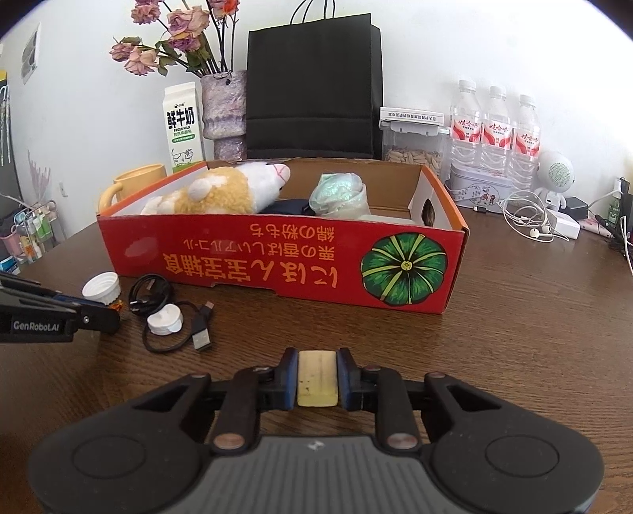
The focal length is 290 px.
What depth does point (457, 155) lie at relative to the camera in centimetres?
46.3

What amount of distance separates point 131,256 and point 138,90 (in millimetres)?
832

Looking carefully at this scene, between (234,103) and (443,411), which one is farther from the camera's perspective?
(234,103)

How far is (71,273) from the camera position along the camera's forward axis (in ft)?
0.935

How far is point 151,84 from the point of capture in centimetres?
63.8

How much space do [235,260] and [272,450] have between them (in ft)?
0.608

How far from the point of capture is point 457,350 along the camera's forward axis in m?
0.184

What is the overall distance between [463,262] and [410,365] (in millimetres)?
161

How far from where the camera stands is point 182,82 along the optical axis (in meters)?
0.610

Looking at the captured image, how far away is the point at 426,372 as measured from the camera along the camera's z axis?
0.560 feet

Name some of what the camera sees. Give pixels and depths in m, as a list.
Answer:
- pale yellow block [317, 380]: 0.122 m

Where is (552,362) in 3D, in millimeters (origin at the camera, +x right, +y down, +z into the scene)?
(176, 58, 163)

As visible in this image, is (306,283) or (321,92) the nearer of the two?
(306,283)

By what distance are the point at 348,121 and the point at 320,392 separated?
472 mm

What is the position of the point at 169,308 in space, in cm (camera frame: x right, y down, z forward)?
(-11.4, 1.7, 20.8)

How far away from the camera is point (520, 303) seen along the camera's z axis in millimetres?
223

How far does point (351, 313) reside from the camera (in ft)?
0.717

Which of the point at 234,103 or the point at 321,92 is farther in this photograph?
the point at 234,103
